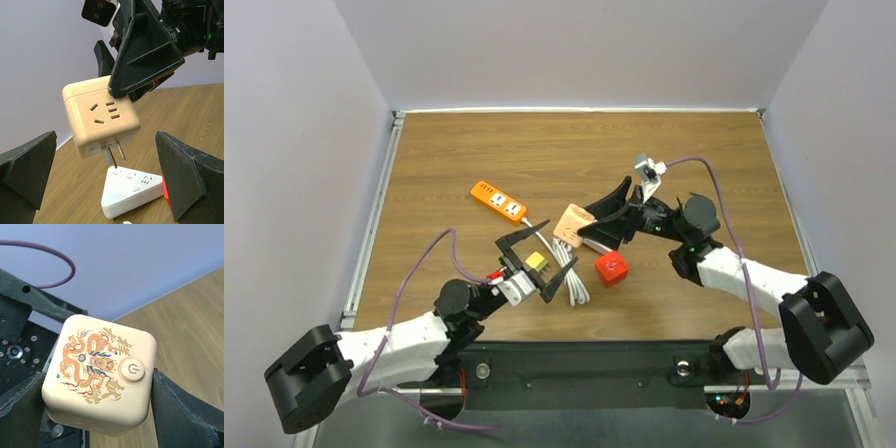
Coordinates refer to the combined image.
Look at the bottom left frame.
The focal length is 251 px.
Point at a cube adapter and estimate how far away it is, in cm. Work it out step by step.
Position in the image: (100, 381)
Opposite edges: (50, 364), (150, 390)
Apparent size = √((150 - 50)² + (390 - 364)²) = 103 px
Real size ≈ 5.5 cm
Distance from the camera = focal length · real size / apparent size = 251 · 5.5 / 103 = 13.4 cm
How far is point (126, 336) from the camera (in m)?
0.14
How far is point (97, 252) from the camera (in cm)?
67.1
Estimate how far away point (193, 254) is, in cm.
69.2
